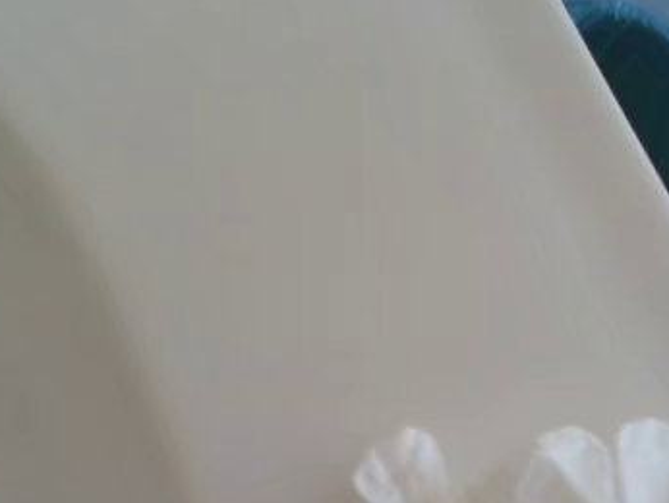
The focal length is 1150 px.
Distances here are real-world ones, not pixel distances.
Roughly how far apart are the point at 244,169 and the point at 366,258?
0.035 meters

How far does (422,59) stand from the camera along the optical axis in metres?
0.280

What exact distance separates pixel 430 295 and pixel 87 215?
79 millimetres

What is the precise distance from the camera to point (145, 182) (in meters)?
0.267

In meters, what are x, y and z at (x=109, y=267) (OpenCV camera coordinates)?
(-0.050, 0.004, 0.261)

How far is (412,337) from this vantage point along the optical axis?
0.258m

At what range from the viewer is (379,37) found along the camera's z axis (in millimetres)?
281

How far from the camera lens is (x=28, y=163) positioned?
0.268 meters

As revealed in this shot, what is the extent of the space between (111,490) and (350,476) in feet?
0.175

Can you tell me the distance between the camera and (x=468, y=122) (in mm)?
276

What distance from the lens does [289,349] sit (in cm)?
25.6

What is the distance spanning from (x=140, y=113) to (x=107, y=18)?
2.6 cm

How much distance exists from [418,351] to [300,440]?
1.30 inches

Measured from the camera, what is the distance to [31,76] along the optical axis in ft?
0.899

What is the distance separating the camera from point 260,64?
277 mm

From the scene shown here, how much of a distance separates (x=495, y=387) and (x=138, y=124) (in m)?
0.102

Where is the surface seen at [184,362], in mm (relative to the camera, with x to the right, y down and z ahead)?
(-33, 25, 255)

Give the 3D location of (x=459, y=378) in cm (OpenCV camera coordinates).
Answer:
(2.8, 2.8, 25.6)
